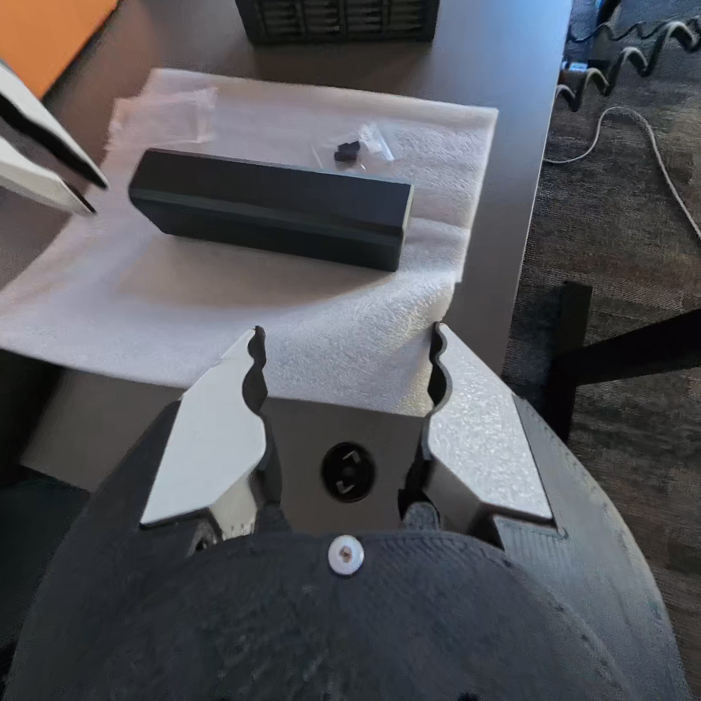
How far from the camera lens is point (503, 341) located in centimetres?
19.3

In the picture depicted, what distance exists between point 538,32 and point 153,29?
0.364 m

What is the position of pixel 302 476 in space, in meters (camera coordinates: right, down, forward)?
(-0.030, 0.079, 0.184)

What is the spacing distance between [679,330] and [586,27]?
1.383 m

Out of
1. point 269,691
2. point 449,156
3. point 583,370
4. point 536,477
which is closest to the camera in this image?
point 269,691

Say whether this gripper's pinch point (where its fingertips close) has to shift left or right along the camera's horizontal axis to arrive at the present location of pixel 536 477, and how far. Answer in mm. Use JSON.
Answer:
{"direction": "right", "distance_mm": 44}

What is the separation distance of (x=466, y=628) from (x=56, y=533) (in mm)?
307

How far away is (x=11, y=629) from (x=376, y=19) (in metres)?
0.610

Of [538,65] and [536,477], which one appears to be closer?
[536,477]

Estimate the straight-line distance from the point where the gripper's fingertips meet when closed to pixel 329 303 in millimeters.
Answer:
58

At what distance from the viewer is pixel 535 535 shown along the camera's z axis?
0.056 meters

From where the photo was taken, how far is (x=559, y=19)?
25.3cm

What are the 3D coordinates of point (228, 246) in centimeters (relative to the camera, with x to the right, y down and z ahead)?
(-9.3, -7.9, 22.4)

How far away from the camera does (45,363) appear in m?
0.206

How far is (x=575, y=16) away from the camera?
44.77 inches

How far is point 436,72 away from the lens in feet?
0.822

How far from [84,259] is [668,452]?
1.247 m

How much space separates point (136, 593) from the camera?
0.049 metres

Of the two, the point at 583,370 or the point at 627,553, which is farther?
the point at 583,370

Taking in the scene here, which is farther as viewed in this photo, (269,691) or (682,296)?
(682,296)

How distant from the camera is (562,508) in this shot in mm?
61

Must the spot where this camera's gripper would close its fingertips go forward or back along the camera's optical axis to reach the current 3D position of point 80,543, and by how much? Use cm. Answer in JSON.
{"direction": "back", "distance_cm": 9.8}

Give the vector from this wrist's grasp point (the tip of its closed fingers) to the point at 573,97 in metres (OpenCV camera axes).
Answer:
(0.325, -0.355, 0.274)

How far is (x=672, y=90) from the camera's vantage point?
3.350 ft

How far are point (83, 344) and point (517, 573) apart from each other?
0.281m

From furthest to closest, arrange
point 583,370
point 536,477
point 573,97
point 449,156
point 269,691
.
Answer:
point 583,370 > point 573,97 > point 449,156 > point 536,477 > point 269,691

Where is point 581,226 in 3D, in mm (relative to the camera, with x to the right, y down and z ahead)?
(743, -400, 947)
